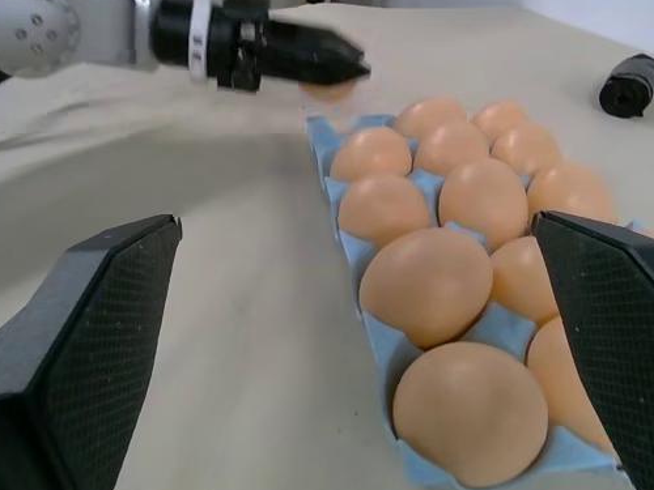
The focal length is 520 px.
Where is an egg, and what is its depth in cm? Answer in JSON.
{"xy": [468, 405], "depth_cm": 15.3}
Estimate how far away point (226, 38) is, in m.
0.309
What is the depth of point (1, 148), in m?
0.327
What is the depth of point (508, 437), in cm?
14.7
